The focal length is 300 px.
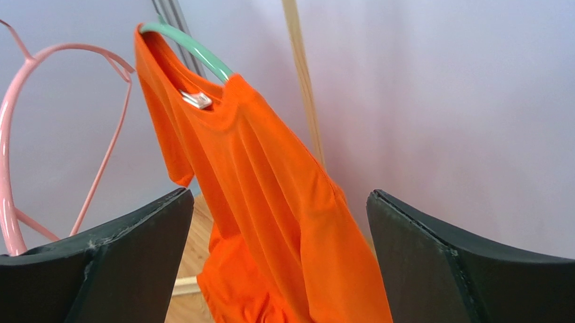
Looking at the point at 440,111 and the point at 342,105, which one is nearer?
the point at 440,111

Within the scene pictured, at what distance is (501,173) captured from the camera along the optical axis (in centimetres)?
33.9

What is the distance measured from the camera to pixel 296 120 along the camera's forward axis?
0.57m

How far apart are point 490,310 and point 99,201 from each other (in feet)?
2.71

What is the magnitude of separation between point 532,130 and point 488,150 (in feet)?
0.16

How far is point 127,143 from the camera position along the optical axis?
2.370ft

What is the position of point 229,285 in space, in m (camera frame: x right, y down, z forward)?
(-0.107, 0.227, 0.550)

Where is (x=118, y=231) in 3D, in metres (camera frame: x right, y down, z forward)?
(-0.052, 0.022, 0.091)

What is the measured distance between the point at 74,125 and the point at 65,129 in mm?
19

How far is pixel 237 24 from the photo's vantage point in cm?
54.3

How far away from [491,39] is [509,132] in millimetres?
96

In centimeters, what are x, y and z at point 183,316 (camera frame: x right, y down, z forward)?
(-19.9, 29.5, 56.8)

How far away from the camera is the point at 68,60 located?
0.59 m

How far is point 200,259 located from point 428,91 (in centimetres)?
55.5

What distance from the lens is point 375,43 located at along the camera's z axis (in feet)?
1.18

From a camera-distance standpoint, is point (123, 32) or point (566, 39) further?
point (123, 32)

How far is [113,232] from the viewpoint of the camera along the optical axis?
0.09 meters

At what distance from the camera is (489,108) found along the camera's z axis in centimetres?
30.9

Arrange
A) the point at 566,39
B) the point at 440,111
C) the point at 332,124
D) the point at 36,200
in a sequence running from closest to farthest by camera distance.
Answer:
the point at 566,39, the point at 440,111, the point at 332,124, the point at 36,200

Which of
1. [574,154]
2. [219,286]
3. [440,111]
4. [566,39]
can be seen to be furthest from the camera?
[219,286]

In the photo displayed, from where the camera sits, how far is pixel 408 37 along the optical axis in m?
0.33

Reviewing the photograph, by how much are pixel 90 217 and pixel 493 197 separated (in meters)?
0.81

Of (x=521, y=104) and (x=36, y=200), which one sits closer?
(x=521, y=104)
